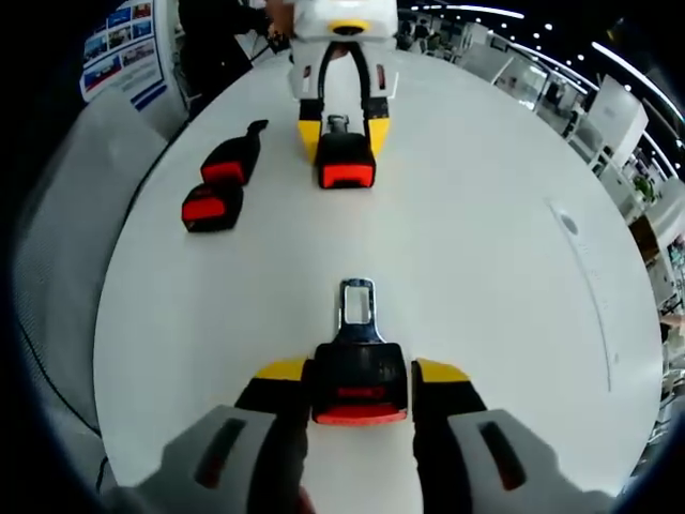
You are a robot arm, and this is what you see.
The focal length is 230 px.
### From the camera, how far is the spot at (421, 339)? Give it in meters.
approx. 0.136 meters

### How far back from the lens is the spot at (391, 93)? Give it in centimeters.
approx. 16.4 centimeters

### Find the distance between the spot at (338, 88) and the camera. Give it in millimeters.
approx. 363 millimeters

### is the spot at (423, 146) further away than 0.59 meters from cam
no

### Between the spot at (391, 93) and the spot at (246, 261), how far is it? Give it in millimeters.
approx. 193 millimeters

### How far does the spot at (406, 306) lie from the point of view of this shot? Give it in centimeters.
approx. 14.8 centimeters

